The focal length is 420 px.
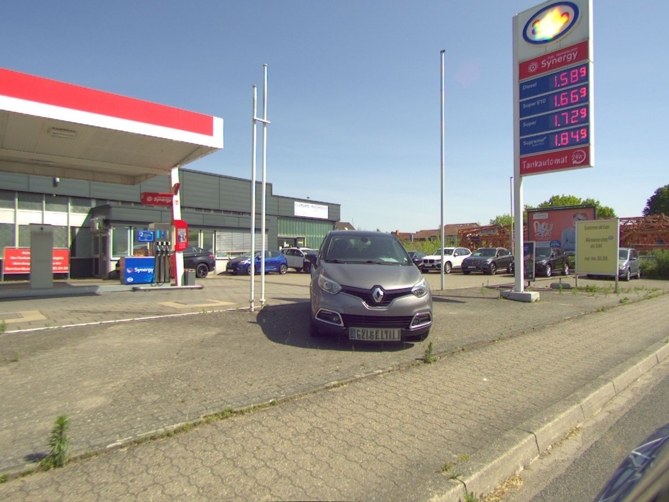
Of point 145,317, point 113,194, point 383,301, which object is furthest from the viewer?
point 113,194

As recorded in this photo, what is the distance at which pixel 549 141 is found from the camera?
34.4 ft

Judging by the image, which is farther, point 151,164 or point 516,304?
point 151,164

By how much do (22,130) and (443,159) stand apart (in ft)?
37.5

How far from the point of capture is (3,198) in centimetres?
1759

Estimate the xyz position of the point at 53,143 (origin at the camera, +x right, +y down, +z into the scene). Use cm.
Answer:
(-775, -285, 1099)

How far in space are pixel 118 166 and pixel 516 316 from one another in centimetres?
1213

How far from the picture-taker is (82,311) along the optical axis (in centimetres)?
823

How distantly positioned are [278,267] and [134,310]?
16569 mm

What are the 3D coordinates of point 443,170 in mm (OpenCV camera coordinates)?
(3227, -2310, 12518)

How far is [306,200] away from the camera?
3246cm

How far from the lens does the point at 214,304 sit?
9554 mm

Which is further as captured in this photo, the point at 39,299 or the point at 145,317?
the point at 39,299

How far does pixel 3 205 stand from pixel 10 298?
9780 millimetres

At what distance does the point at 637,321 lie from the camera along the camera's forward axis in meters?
8.27

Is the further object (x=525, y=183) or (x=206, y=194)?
(x=206, y=194)

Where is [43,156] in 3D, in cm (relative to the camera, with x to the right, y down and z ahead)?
(-850, -265, 1162)

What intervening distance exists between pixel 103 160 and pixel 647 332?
1423 cm

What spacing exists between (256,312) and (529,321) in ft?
16.4

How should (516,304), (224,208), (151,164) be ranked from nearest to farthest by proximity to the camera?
(516,304), (151,164), (224,208)

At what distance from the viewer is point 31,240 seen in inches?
453

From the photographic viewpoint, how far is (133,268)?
13112mm

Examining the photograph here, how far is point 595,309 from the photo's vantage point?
9436mm
